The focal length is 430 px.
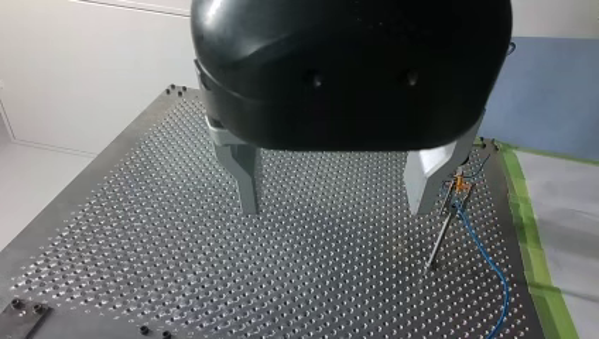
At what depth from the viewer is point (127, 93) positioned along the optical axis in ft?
5.436

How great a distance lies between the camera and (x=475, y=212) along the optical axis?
2.655 ft

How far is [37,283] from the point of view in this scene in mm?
588

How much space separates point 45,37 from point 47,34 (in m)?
0.014

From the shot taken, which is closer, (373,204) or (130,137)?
(373,204)

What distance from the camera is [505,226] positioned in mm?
785

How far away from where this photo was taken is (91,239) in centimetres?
66.1

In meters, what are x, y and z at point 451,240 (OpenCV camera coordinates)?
(0.253, 0.100, 0.741)

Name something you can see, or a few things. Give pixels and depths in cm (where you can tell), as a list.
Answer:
- post (441, 236): 64.9 cm
- clip (461, 185)
- blue cable (493, 266)

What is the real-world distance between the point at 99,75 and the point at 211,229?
1212 mm

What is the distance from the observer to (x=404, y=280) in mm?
660

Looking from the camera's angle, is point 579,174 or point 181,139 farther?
point 579,174

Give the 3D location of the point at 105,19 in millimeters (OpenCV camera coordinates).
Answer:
(-687, -565, 1486)

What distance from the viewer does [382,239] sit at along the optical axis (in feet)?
2.380

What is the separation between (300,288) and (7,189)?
154.8 cm

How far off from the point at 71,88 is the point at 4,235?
596mm

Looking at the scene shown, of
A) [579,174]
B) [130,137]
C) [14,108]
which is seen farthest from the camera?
[14,108]

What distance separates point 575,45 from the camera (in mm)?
1174
